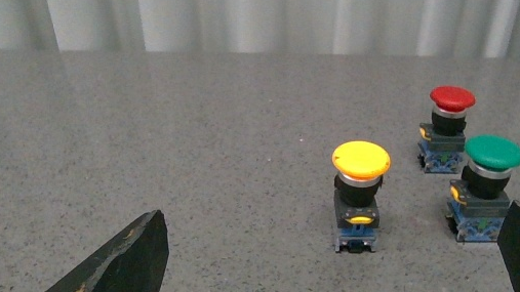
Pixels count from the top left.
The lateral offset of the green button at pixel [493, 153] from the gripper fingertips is 13 cm to the right.
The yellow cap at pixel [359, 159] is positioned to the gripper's right.
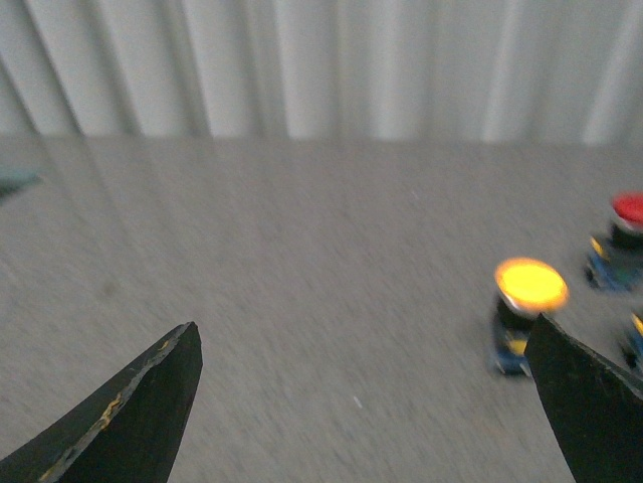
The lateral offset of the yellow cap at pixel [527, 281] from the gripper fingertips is 12 cm to the right.
